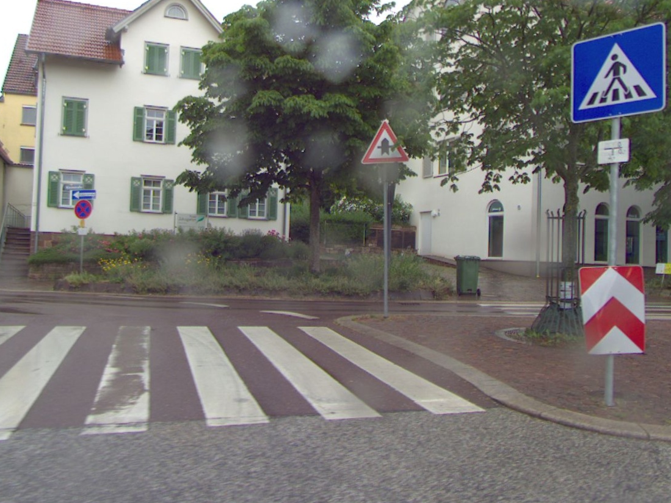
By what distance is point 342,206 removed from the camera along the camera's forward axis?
30743mm

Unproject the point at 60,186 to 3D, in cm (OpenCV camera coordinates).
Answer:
(-1046, -238, 2157)

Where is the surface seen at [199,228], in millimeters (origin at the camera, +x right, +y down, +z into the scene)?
(-5022, -796, 21687)

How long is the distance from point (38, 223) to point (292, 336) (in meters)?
16.2

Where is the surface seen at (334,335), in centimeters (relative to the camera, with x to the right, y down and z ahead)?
(-4, 119, 908)

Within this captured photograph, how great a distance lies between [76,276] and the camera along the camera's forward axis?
16.6 m

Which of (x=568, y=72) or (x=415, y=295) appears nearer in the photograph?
(x=568, y=72)

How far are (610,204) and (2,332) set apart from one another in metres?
25.1

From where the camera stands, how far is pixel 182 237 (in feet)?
68.8

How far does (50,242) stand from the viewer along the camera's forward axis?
21337 millimetres

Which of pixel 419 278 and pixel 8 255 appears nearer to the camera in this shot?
pixel 419 278

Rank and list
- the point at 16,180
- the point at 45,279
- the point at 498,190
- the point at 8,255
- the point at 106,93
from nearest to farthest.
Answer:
the point at 45,279 < the point at 8,255 < the point at 106,93 < the point at 498,190 < the point at 16,180

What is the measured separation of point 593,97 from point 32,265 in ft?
60.4

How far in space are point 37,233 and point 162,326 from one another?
1441cm

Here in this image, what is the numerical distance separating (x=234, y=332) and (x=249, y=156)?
8.84m

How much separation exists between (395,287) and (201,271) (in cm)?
551

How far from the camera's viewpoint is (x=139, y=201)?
2271cm

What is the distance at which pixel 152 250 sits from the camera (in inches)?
797

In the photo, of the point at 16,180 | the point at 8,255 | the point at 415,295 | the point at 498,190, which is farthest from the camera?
the point at 16,180

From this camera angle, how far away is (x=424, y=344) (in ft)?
27.6

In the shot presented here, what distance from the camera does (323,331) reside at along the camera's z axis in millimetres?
9317

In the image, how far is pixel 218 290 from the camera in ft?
53.4

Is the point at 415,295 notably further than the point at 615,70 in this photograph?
Yes
